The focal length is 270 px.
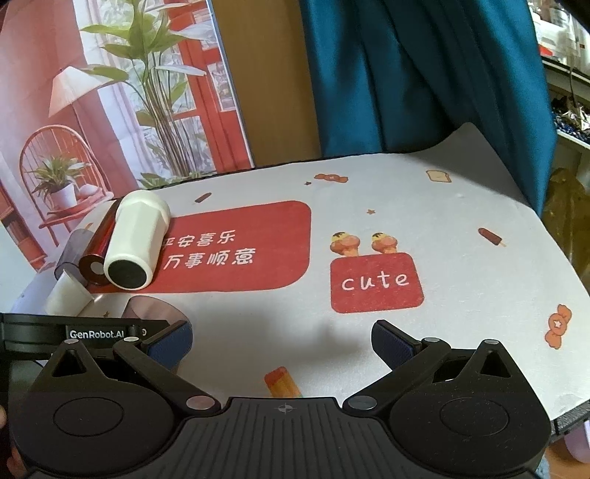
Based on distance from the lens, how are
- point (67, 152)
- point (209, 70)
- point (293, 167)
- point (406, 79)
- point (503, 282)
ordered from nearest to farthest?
point (503, 282) → point (406, 79) → point (293, 167) → point (209, 70) → point (67, 152)

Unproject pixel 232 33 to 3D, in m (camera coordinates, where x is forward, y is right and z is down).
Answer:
(0.483, -0.117, -0.528)

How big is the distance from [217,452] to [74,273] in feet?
1.39

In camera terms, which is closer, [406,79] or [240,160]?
[406,79]

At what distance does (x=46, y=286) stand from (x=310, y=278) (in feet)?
1.70

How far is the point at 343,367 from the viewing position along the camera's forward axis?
0.695ft

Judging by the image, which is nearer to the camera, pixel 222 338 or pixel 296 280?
pixel 222 338

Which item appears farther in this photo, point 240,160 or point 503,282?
point 240,160

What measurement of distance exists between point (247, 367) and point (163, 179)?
0.74 m

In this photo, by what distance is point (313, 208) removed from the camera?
0.39 metres

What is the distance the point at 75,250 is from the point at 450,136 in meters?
0.70

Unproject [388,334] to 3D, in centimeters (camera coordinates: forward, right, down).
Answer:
(11.3, 4.7, 3.4)

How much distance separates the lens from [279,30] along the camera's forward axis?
15.92 inches

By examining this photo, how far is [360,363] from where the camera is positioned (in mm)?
211

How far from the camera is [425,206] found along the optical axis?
0.34 meters

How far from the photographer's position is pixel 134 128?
0.67 m

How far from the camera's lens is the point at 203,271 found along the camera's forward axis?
0.34 meters

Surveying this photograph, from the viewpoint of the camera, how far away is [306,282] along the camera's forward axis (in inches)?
11.47

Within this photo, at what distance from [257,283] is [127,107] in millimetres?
702

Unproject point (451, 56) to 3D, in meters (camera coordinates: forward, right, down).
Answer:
(0.250, 0.237, -0.280)

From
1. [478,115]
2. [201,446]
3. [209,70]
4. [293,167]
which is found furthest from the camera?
[209,70]

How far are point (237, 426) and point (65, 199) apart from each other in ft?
3.65

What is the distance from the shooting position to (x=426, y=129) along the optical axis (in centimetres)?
43.2
